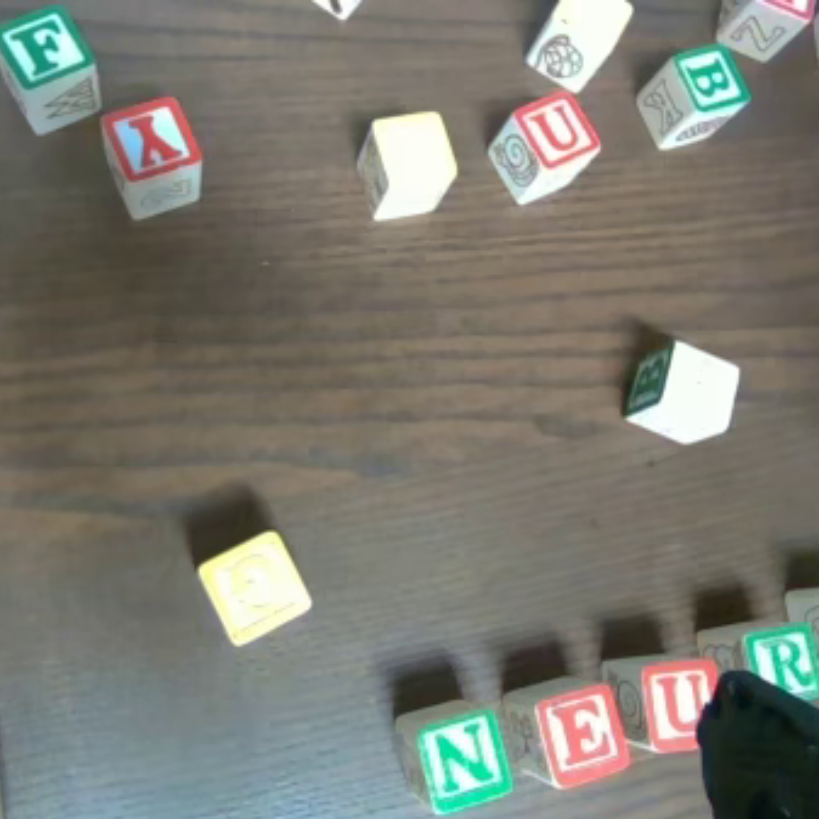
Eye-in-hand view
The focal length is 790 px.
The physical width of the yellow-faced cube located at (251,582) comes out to 0.03 meters.
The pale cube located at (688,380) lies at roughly 0.31 meters from the camera.
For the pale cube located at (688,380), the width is 0.04 meters.
